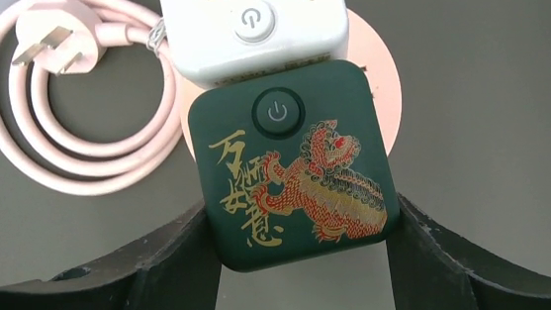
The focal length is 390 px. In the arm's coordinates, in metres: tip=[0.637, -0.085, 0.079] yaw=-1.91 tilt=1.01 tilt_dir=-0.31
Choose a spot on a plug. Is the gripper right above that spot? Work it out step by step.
Plug: at (292, 179)
Spot straight below the gripper: (306, 200)
Gap right in the picture ≈ -0.001 m
Gap up in the picture ≈ 0.006 m
Picture right, in the arm's axes = (cos(yaw), sin(yaw)) = (cos(-1.91), sin(-1.91)) = (-0.333, -0.943)
Picture up, in the arm's axes = (-sin(yaw), cos(yaw)) = (0.943, -0.333)
Move = gap right × picture right + gap up × picture up = -0.001 × (-0.333, -0.943) + 0.006 × (0.943, -0.333) = (0.006, -0.001) m
Target = tip + move = (0.637, -0.085) + (0.006, -0.001) = (0.643, -0.086) m
Length of the move = √(0.006² + (-0.001)²) = 0.006 m
Lined up (within 0.02 m)? 0.006 < 0.02, so yes
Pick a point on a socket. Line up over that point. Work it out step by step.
Socket: at (381, 89)
Spot straight below the gripper: (306, 200)
Gap right in the picture ≈ 0.033 m
Gap up in the picture ≈ 0.049 m
Picture right, in the arm's axes = (cos(yaw), sin(yaw)) = (cos(-1.91), sin(-1.91)) = (-0.333, -0.943)
Picture up, in the arm's axes = (-sin(yaw), cos(yaw)) = (0.943, -0.333)
Move = gap right × picture right + gap up × picture up = 0.033 × (-0.333, -0.943) + 0.049 × (0.943, -0.333) = (0.035, -0.047) m
Target = tip + move = (0.637, -0.085) + (0.035, -0.047) = (0.672, -0.132) m
Length of the move = √(0.035² + (-0.047)²) = 0.059 m
Lined up to begin with (within 0.02 m)? 0.059 ≥ 0.02, so no
